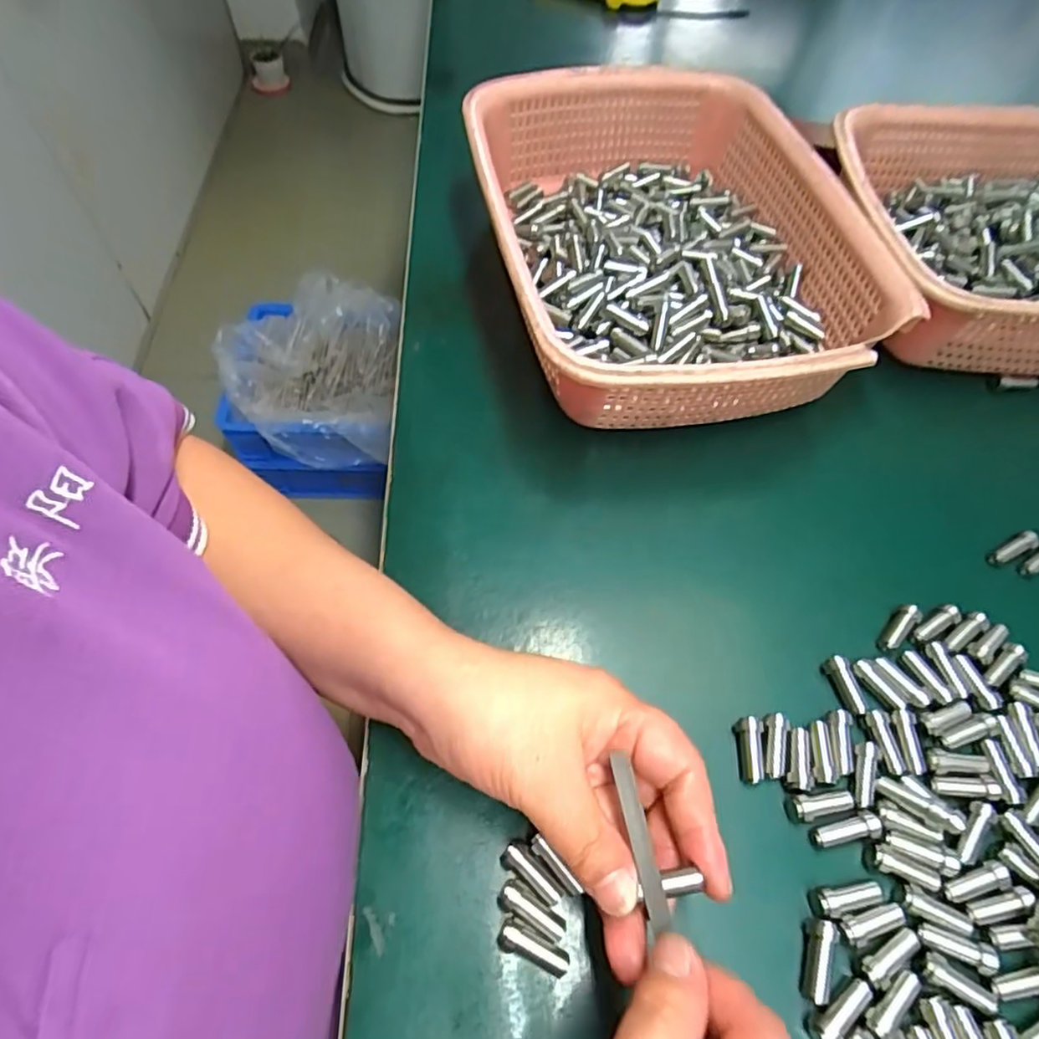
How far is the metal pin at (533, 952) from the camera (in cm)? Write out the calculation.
Edge pixels: (499, 931), (569, 965)
Actual span ~ 2.9 cm
Span in pixels = sqrt((569 - 499)**2 + (965 - 931)**2) = 78 px
Focal length ~ 640 px
Depth = focal length * actual span / span in pixels = 640 * 2.9 / 78 = 23.8 cm
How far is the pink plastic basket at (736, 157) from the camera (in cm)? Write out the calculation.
Edge pixels: (514, 299), (924, 299)
Actual span ~ 26.0 cm
Span in pixels = 924 - 514 = 410 px
Depth = focal length * actual span / span in pixels = 640 * 26.0 / 410 = 40.6 cm
